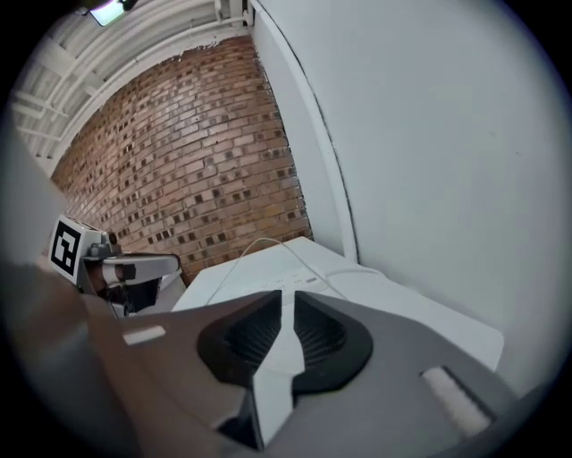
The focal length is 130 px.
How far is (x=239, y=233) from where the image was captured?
2.374 feet

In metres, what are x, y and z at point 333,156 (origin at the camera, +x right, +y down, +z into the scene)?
(0.122, -0.187, 0.342)

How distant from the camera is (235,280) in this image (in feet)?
1.50

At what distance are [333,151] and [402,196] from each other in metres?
0.22

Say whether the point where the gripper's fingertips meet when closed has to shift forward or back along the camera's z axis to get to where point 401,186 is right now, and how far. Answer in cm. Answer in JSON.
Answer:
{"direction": "forward", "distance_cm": 9.0}

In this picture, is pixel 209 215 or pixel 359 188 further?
pixel 209 215

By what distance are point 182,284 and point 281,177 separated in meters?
0.88

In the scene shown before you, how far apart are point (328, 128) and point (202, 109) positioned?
79.9 centimetres

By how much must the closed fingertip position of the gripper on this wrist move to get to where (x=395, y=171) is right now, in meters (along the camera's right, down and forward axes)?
(0.197, -0.147, 0.091)

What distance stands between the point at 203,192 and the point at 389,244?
0.83 meters

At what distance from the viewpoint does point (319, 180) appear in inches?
19.67

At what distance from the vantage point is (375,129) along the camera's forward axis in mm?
200

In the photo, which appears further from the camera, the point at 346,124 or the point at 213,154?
the point at 213,154

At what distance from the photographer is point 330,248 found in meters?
0.59

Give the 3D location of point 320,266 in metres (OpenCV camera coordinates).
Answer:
(0.096, 0.135, 0.409)

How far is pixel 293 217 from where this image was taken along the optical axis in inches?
30.26

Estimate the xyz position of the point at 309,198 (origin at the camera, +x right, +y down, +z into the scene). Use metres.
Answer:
(0.099, -0.127, 0.666)

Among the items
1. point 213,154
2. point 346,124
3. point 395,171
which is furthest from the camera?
point 213,154

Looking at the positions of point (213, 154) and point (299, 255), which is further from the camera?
point (213, 154)

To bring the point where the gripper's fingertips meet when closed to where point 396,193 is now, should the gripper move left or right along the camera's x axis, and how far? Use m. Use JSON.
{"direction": "right", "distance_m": 0.206}

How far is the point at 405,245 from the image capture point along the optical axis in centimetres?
21.9

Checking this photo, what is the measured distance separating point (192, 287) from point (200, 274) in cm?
13.4

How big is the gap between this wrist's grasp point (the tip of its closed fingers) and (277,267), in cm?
39.3

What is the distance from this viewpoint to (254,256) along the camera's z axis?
66.8 centimetres

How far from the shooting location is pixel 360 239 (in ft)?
1.18

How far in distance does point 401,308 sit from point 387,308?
26 millimetres

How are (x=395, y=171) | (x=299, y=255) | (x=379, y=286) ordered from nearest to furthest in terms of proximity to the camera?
(x=395, y=171), (x=379, y=286), (x=299, y=255)
